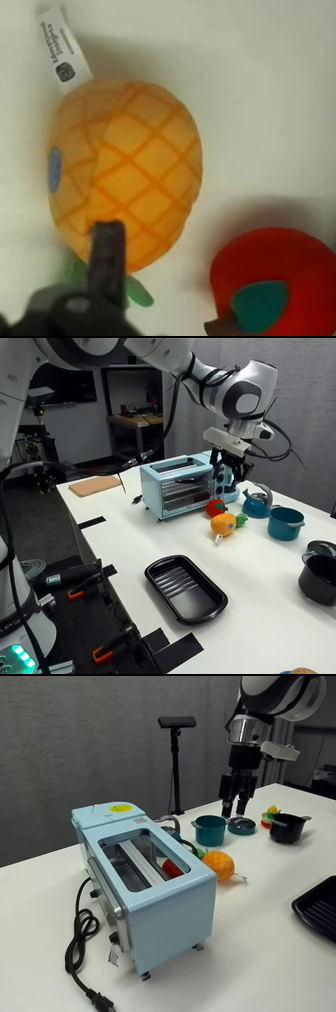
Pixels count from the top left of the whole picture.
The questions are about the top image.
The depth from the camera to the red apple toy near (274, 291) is 330mm.
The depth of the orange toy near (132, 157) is 259mm.
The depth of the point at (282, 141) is 398mm.
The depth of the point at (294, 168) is 406mm.
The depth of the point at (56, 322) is 115mm.
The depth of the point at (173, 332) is 416mm.
